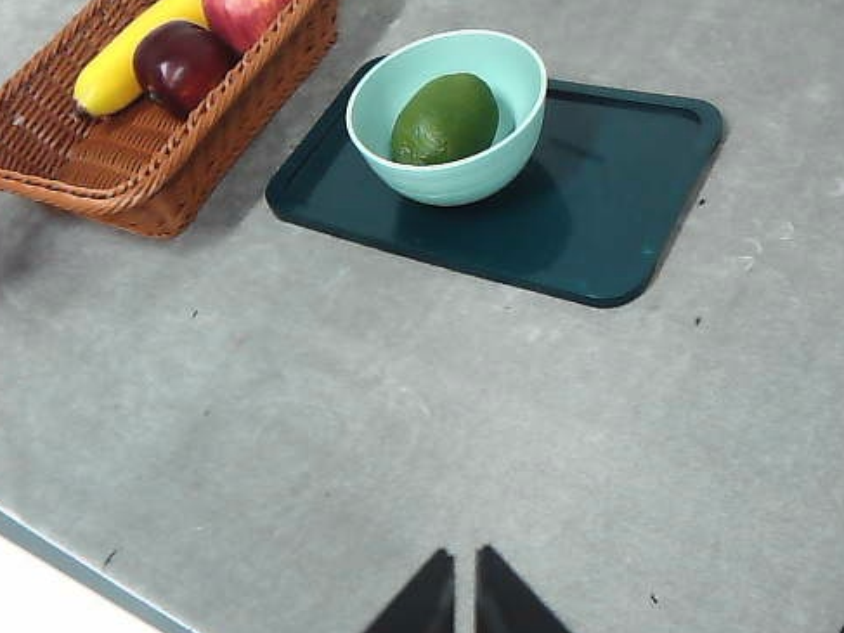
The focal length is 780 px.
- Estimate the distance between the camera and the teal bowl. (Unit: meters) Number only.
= 0.423
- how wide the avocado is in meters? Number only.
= 0.059
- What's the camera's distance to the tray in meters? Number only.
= 0.466
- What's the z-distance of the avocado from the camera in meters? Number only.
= 0.445
